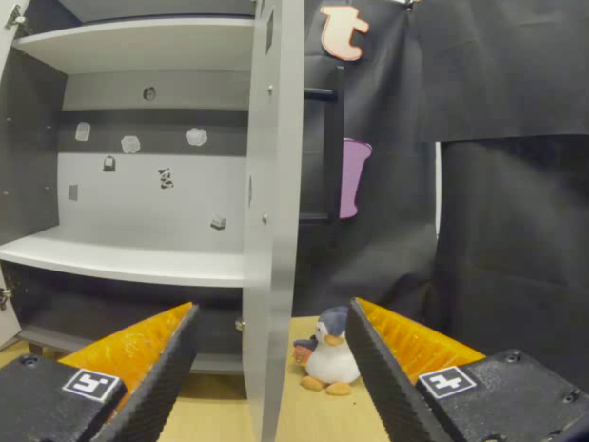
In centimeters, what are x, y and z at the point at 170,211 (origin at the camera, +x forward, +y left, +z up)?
(64.3, 27.9, 1.9)

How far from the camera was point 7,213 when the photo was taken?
15.31 inches

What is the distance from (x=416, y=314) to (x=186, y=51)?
1.273 meters

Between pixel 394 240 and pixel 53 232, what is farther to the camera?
pixel 394 240

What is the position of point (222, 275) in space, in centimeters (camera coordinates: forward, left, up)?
(46.1, 11.2, -10.0)

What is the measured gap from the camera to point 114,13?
0.463 m

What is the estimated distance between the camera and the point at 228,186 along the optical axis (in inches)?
25.89

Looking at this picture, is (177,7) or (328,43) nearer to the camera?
(177,7)

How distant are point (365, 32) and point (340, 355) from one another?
1146mm

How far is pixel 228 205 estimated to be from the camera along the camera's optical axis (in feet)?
2.189

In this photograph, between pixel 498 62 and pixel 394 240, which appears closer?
pixel 498 62

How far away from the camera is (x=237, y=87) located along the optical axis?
603 millimetres

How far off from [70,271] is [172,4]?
666mm

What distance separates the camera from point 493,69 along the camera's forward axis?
0.617 m

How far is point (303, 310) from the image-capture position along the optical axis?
1095mm

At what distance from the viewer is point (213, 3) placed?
1.602 ft

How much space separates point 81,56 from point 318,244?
929 millimetres
